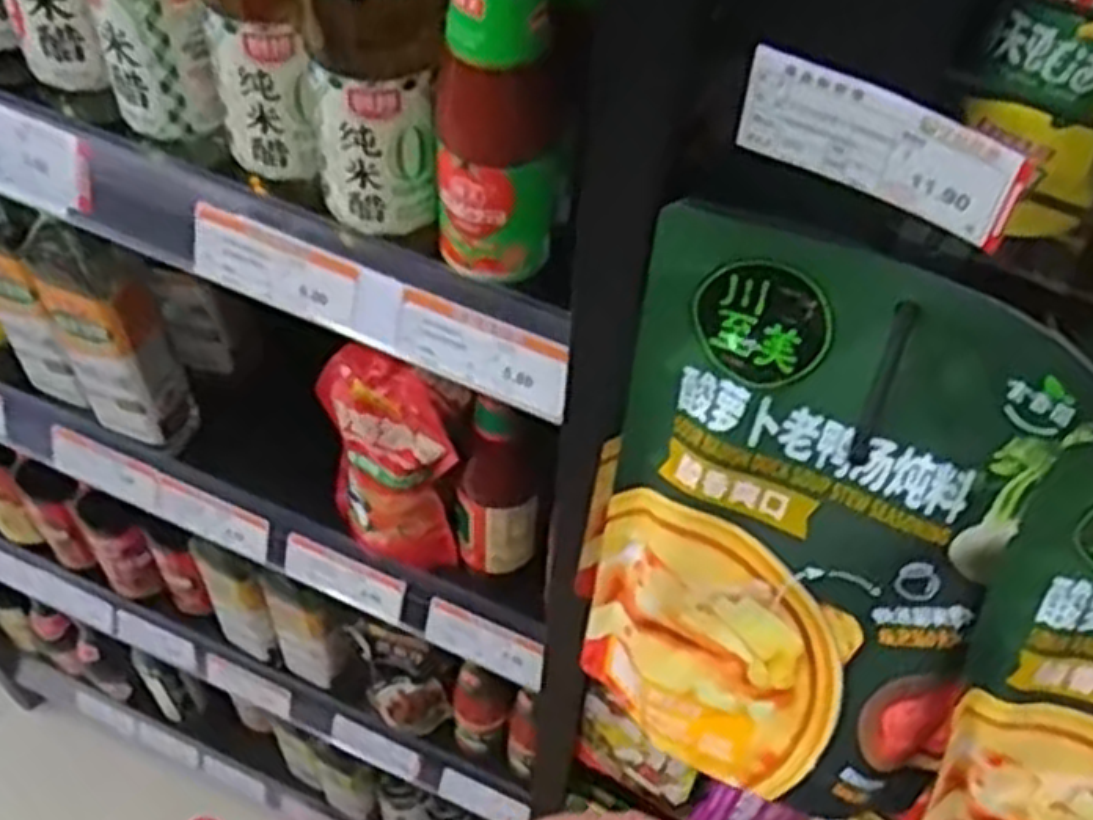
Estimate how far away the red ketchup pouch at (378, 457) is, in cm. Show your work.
Edges: (374, 349), (412, 568)
Physical size ≈ 14.3 cm
Size in pixels = √((412 - 374)² + (568 - 349)²) = 222 px
Focal length ≈ 1100 px
Depth = focal length × physical size / size in pixels = 1100 × 14.3 / 222 = 70.9 cm
